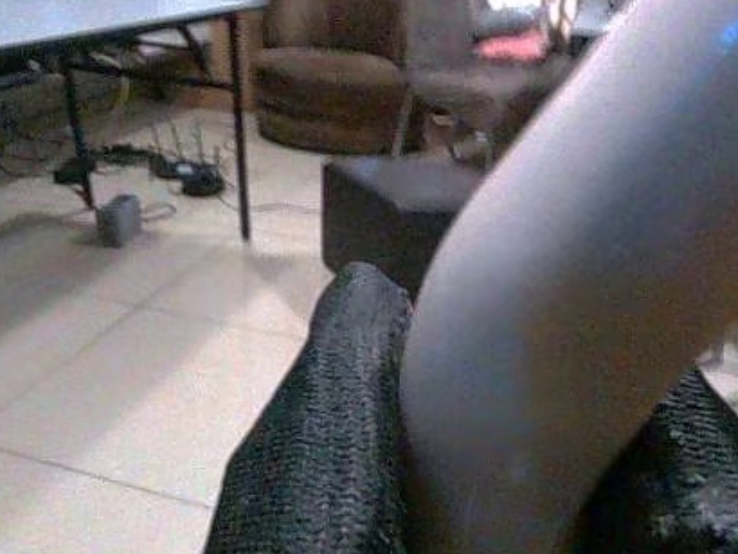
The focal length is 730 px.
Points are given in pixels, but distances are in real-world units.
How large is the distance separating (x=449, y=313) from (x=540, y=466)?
1.5 cm

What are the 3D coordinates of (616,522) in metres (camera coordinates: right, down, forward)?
(0.022, 0.022, 0.064)

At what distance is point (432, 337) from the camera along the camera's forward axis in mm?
65

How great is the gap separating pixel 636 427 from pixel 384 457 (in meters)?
0.022

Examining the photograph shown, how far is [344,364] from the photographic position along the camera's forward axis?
0.071m

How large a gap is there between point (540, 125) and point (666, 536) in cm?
3.5

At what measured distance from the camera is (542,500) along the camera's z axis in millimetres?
65

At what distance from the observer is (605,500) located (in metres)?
0.066

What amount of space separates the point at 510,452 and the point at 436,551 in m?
0.015

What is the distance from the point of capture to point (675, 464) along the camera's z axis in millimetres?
61

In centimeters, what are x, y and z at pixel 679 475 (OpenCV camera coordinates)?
(2.6, 1.7, 6.0)

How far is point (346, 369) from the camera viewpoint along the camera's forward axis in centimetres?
7.0

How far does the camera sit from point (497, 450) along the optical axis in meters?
0.062

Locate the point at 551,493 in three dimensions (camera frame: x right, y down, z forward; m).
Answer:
(0.016, 0.019, 0.064)

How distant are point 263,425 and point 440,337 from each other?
0.71 inches

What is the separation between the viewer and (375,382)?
0.226ft

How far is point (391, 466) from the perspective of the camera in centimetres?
6.2
